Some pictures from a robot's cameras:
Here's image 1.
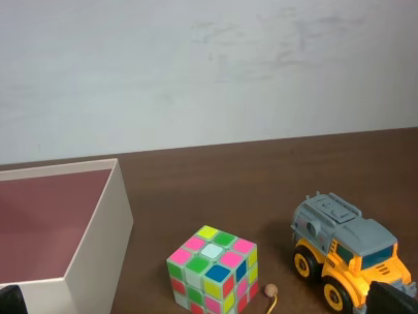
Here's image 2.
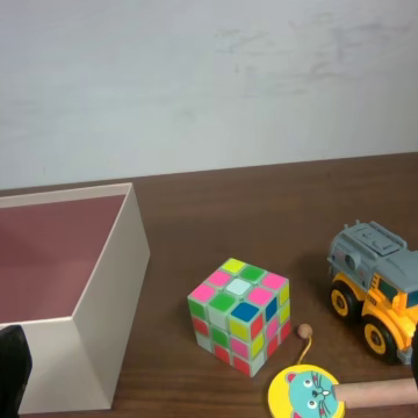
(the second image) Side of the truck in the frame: right.
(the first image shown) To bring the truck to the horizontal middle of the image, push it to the left.
